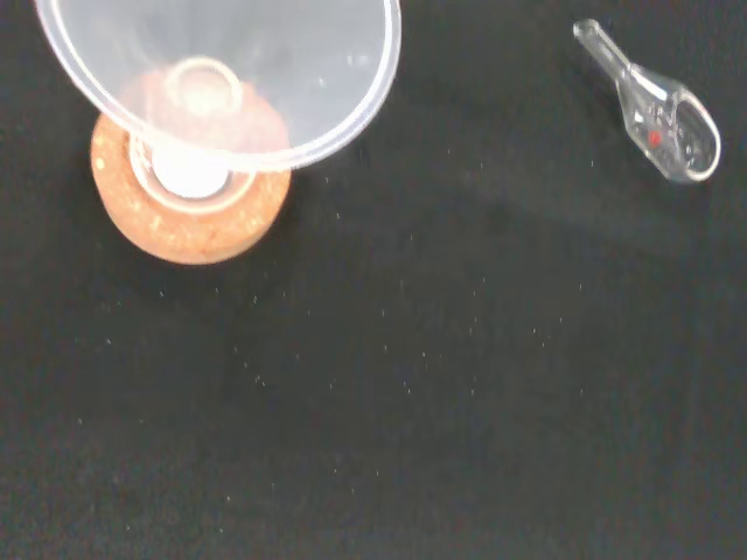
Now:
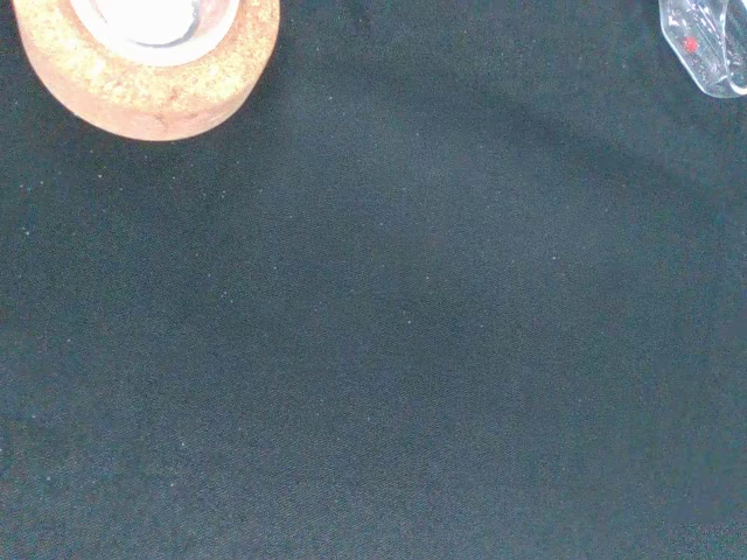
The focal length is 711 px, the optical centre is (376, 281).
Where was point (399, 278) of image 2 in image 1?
[400, 356]
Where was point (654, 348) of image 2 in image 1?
[632, 404]
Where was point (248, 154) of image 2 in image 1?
[273, 266]
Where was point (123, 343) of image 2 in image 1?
[181, 421]
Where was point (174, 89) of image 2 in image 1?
[212, 231]
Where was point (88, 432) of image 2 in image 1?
[156, 491]
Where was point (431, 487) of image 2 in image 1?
[433, 530]
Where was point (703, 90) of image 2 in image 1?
[668, 177]
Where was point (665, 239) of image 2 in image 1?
[639, 308]
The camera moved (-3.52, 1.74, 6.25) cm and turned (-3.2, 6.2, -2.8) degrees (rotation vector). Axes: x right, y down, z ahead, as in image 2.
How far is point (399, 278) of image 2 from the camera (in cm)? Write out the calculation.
In image 1: (400, 356)
Lens distortion: small
Without the rotation = (400, 356) rotated by (3.2, -6.2, 2.8) degrees = (320, 315)
Parallax in x = 320 − 399 = -79 px
Pixels from centre = 320 − 376 = -56 px
Depth = (focal length × move right − pixels from centre × move ahead) ÷ parallax = (711 × (-3.52) − (-56) × 6.25) ÷ (-79) = (-2502.72 − (-350)) ÷ (-79) = -2152.72 ÷ (-79) = 27.2 cm
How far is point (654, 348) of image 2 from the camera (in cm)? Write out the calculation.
In image 1: (632, 404)
Lens distortion: small
Without the rotation = (632, 404) rotated by (3.2, -6.2, 2.8) degrees = (541, 370)
Parallax in x = 541 − 654 = -113 px
Pixels from centre = 541 − 376 = 165 px
Depth = (focal length × move right − pixels from centre × move ahead) ÷ parallax = (711 × (-3.52) − 165 × 6.25) ÷ (-113) = (-2502.72 − 1031.25) ÷ (-113) = -3533.97 ÷ (-113) = 31.3 cm
